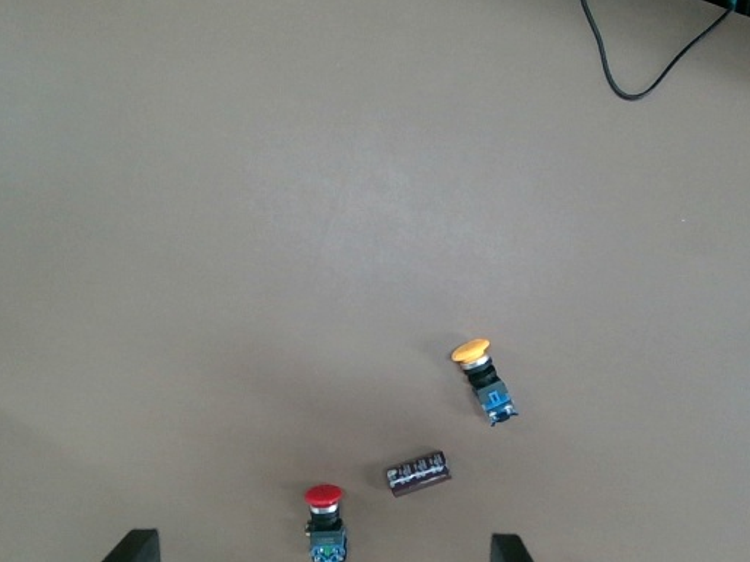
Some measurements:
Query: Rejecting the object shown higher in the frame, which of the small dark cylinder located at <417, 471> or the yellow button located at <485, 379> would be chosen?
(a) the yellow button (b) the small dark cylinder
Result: (b) the small dark cylinder
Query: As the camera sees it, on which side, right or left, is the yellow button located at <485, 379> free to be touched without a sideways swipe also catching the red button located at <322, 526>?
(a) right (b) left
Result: (a) right
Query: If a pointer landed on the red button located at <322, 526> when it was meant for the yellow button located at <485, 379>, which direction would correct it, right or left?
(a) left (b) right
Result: (b) right
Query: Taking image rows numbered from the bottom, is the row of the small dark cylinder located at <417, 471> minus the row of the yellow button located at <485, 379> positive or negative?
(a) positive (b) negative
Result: (b) negative
